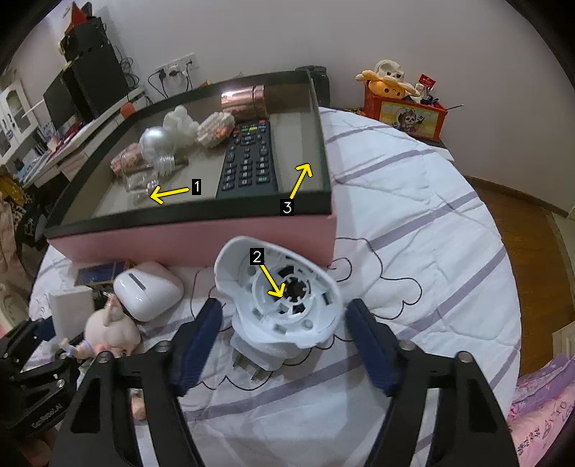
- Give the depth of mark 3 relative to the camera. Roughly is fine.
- about 0.18 meters
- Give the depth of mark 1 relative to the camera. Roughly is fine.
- about 0.19 meters
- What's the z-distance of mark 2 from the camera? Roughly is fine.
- about 0.10 meters
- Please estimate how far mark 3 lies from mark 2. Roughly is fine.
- about 0.12 meters
